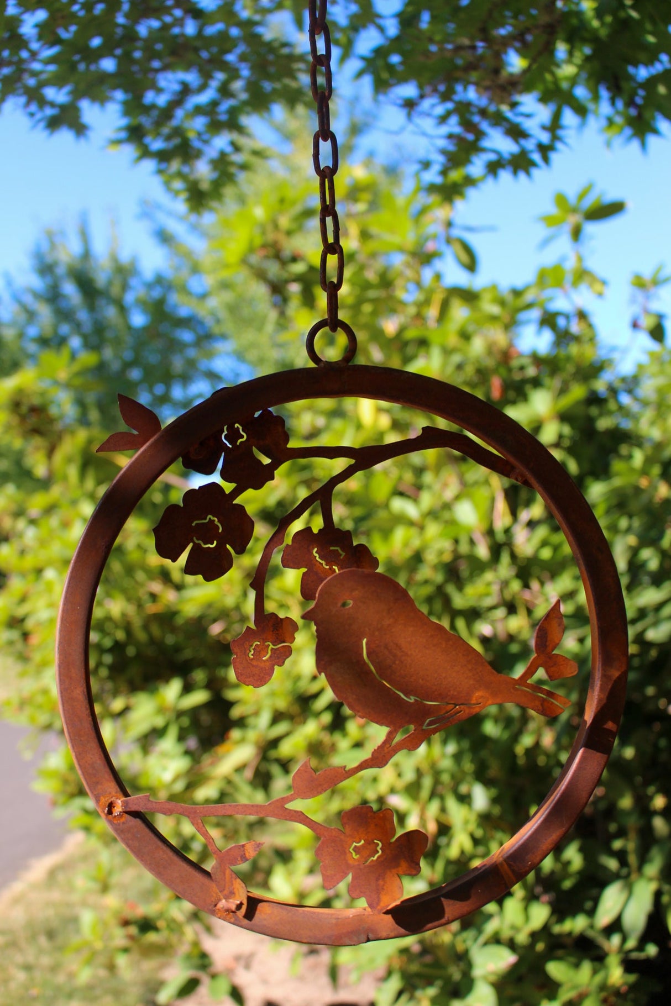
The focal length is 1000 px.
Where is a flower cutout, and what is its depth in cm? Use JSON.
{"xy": [370, 856], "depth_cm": 51.6}
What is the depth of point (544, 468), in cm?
53.3
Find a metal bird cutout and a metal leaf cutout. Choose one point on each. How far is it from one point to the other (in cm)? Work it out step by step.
Metal bird cutout: pixel (405, 660), depth: about 51.5 cm
Metal leaf cutout: pixel (550, 644), depth: about 52.5 cm
Difference across the image: about 7.7 cm
Depth difference = 52.5 - 51.5 = 1.0 cm
Distance = sqrt(difference across the image^2 + depth difference^2) = sqrt(7.7^2 + 1.0^2) = 7.8 cm
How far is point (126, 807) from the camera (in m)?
0.509
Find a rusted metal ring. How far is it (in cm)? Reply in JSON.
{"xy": [585, 741], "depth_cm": 51.9}
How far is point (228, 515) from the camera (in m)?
0.543
